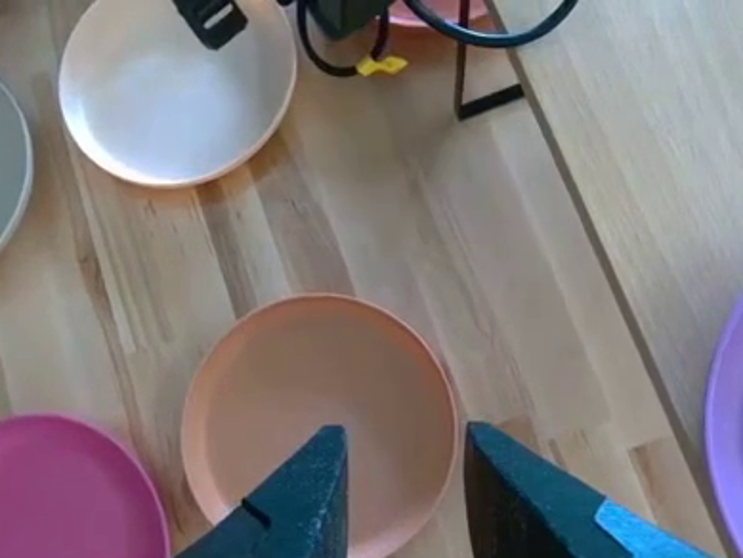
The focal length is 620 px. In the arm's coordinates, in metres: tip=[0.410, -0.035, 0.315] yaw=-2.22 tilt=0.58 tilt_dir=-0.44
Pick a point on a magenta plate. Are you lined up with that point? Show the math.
Magenta plate: pixel (35, 505)
Spot straight below the gripper: (428, 467)
Error right in the picture ≈ -0.281 m
Error up in the picture ≈ -0.029 m
Picture right, in the arm's axes = (cos(yaw), sin(yaw)) = (cos(-2.22), sin(-2.22)) = (-0.605, -0.797)
Picture up, in the arm's axes = (-sin(yaw), cos(yaw)) = (0.797, -0.605)
Move = error right * picture right + error up * picture up = -0.281 * (-0.605, -0.797) + (-0.029) * (0.797, -0.605) = (0.147, 0.242) m
Goal = tip + move = (0.410, -0.035) + (0.147, 0.242) = (0.557, 0.207) m
Distance to move = sqrt(0.147^2 + 0.242^2) = 0.283 m
Lined up (within 0.02 m)? 0.283 >= 0.02, so no
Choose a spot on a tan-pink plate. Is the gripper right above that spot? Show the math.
Tan-pink plate: pixel (319, 364)
Spot straight below the gripper: (428, 467)
Error right in the picture ≈ -0.074 m
Error up in the picture ≈ 0.072 m
Picture right, in the arm's axes = (cos(yaw), sin(yaw)) = (cos(-2.22), sin(-2.22)) = (-0.605, -0.797)
Picture up, in the arm's axes = (-sin(yaw), cos(yaw)) = (0.797, -0.605)
Move = error right * picture right + error up * picture up = -0.074 * (-0.605, -0.797) + 0.072 * (0.797, -0.605) = (0.102, 0.015) m
Goal = tip + move = (0.410, -0.035) + (0.102, 0.015) = (0.512, -0.020) m
Distance to move = sqrt(0.102^2 + 0.015^2) = 0.103 m
Lined up (within 0.02 m)? 0.103 >= 0.02, so no
